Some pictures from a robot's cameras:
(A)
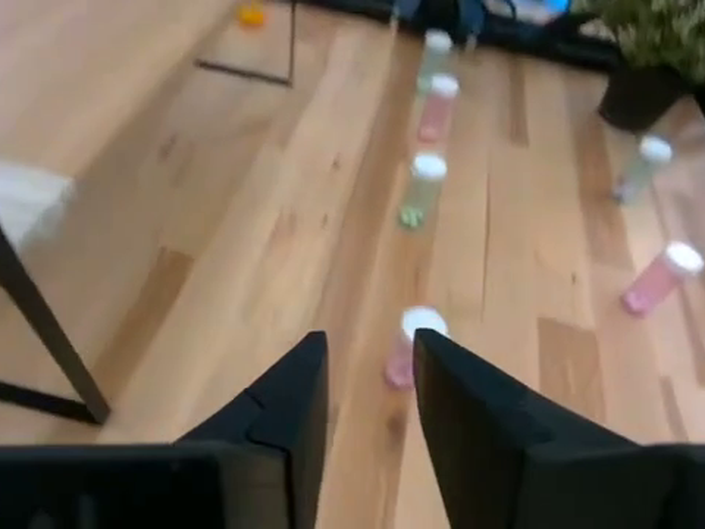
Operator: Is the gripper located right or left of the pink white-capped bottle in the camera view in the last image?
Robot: left
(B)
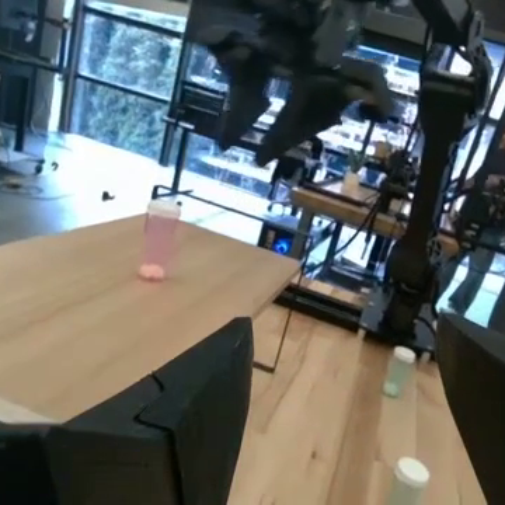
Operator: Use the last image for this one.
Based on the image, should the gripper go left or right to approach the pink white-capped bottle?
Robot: left
